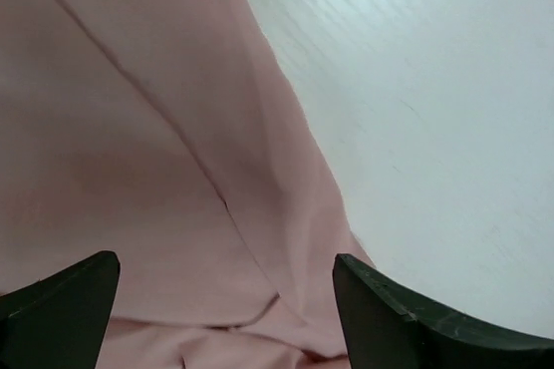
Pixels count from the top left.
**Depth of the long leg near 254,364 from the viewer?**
Looks like 262 millimeters.

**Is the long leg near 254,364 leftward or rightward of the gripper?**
I'd say right.

